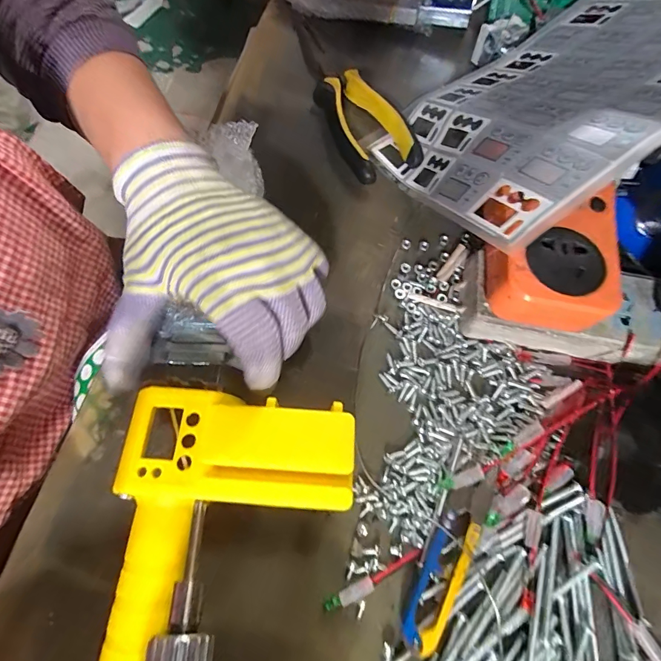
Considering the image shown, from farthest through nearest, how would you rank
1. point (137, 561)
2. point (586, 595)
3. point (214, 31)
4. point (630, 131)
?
point (214, 31), point (586, 595), point (630, 131), point (137, 561)

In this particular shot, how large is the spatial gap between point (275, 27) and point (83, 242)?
27.3 cm

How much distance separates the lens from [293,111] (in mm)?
318

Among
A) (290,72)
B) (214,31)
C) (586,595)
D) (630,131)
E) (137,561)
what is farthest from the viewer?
(214,31)

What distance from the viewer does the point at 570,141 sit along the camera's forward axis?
0.214 meters

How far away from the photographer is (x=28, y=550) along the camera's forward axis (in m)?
0.212

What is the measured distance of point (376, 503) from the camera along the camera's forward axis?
0.230 metres

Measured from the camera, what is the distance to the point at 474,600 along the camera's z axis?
0.724ft

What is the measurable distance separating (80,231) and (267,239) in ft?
0.409

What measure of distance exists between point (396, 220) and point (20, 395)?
0.839 feet

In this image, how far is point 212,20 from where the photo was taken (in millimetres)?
1383

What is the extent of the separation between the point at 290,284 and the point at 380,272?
97 millimetres

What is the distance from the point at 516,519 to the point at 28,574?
0.870 ft

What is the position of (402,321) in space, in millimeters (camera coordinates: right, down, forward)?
(49, -7, 265)

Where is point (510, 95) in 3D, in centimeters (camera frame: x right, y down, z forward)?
(12.8, -16.7, 26.8)

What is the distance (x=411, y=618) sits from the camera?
0.211m

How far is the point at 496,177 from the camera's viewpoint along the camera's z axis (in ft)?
0.751

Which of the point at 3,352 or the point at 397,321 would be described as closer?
the point at 3,352

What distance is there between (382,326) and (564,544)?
6.26 inches

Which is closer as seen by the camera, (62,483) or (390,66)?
(62,483)

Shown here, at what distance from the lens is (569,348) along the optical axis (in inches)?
9.77

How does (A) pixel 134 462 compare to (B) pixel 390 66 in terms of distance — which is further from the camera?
(B) pixel 390 66

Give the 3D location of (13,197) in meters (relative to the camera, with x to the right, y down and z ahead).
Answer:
(-0.163, -0.069, 0.190)
